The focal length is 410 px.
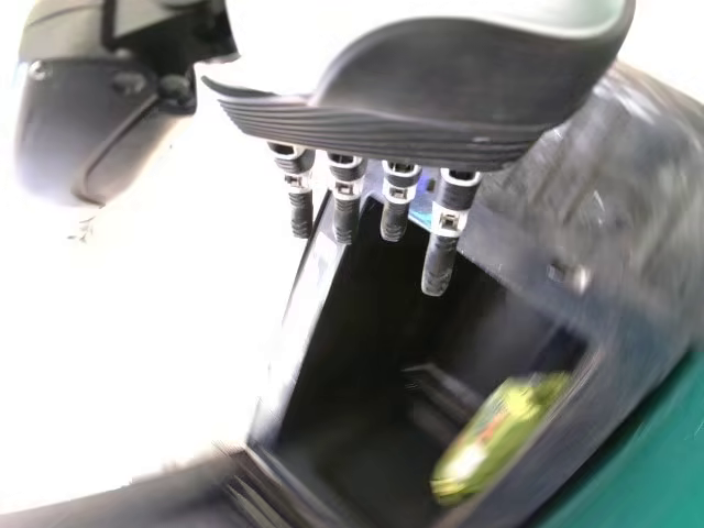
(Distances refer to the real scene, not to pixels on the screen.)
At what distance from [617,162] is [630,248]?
4.1 centimetres

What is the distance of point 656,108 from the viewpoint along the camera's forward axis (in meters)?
0.161

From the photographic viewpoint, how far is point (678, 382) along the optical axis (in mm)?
192

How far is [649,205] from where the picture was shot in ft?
0.550

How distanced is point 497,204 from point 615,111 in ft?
0.244

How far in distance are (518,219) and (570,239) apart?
0.028 meters

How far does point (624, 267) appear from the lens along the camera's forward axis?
0.181 meters

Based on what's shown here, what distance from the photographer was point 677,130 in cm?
15.7

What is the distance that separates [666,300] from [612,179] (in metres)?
0.067

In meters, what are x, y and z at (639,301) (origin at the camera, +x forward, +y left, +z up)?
(0.183, -0.129, -0.022)

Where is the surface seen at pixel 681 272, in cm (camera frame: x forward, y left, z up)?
(16.7, -14.3, -0.7)

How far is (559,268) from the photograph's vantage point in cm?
20.1

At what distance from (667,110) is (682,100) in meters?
0.011

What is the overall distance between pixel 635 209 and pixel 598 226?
19 mm

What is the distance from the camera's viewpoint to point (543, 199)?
19.3cm

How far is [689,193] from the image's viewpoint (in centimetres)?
15.7

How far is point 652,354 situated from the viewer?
19.7cm

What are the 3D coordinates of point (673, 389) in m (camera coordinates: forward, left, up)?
(0.194, -0.167, -0.076)
